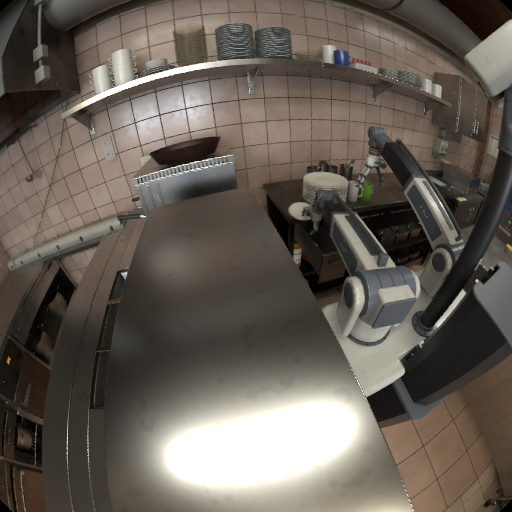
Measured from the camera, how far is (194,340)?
27.3 centimetres

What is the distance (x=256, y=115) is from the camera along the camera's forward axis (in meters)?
1.178

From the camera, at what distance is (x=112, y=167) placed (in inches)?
44.44

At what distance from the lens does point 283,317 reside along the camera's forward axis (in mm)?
293

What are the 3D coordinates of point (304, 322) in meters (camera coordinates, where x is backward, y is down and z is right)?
(-0.283, 0.093, 0.068)

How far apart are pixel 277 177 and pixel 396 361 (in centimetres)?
139.7

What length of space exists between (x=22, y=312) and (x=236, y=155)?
6.281 ft

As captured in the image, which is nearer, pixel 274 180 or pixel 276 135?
pixel 276 135

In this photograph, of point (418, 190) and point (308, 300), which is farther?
point (418, 190)

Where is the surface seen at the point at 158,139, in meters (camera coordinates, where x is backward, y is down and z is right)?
(-1.121, -0.744, -0.623)

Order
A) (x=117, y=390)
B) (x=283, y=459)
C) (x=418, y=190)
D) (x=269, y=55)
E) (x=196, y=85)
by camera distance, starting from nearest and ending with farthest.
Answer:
(x=283, y=459) < (x=117, y=390) < (x=418, y=190) < (x=269, y=55) < (x=196, y=85)

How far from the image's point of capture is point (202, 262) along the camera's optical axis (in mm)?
399

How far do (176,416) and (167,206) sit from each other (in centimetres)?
58.1

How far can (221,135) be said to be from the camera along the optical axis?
1216mm

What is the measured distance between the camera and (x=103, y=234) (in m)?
1.250

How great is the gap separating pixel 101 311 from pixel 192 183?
26.17 inches

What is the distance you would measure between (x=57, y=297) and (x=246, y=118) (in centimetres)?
208.2

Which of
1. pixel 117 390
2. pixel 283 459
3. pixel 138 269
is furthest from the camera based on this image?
pixel 138 269

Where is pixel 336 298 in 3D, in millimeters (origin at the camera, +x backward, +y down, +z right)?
(-1775, 378, 715)

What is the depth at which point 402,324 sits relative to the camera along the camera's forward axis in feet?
1.549

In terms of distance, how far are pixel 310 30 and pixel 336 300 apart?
2149 mm

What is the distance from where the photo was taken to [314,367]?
0.230 meters

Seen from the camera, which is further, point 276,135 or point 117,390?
point 276,135
